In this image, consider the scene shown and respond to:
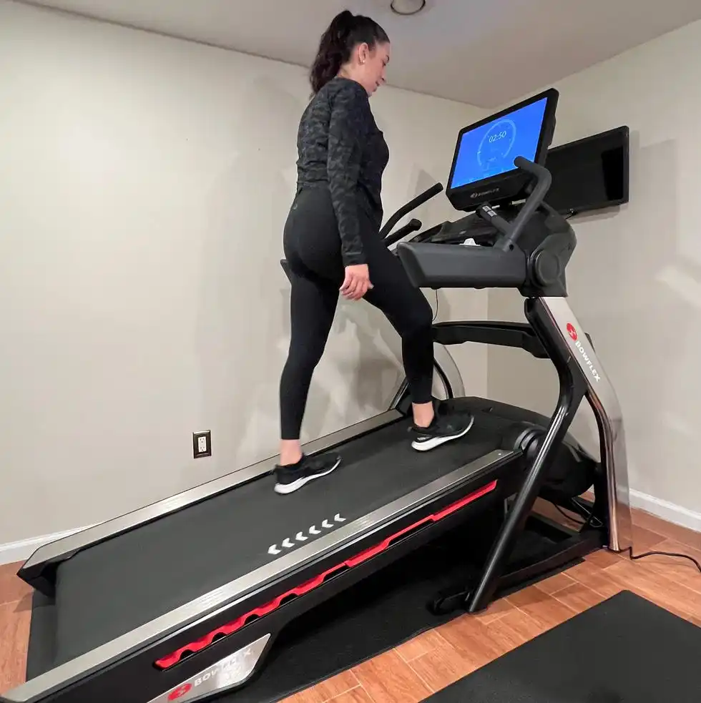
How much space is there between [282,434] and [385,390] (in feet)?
3.45

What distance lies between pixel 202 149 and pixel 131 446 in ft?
4.27

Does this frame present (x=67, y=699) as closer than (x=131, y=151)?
Yes

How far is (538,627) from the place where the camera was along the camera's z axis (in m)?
1.54

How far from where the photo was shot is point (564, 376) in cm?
174

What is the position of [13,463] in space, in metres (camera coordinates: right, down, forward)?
(-1.31, 0.43, 2.05)

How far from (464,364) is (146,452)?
5.89 ft

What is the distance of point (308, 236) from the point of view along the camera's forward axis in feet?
5.43

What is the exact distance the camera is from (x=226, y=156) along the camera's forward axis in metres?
2.29

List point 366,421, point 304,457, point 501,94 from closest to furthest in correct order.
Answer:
point 304,457 < point 366,421 < point 501,94

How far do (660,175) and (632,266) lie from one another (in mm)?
381

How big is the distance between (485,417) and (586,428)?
2.87 feet

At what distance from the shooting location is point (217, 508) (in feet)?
5.91

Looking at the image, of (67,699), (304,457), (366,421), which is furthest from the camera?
(366,421)

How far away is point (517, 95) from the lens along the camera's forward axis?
281cm

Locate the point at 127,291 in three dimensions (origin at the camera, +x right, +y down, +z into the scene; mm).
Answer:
(-918, -247, 2168)

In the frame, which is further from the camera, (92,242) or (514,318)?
(514,318)

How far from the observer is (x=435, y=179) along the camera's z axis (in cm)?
287

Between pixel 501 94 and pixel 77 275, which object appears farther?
pixel 501 94

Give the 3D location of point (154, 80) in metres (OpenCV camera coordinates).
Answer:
(-0.80, -1.10, 2.14)

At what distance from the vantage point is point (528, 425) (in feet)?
5.93

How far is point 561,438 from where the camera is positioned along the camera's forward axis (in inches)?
66.7

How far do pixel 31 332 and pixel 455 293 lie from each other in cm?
210
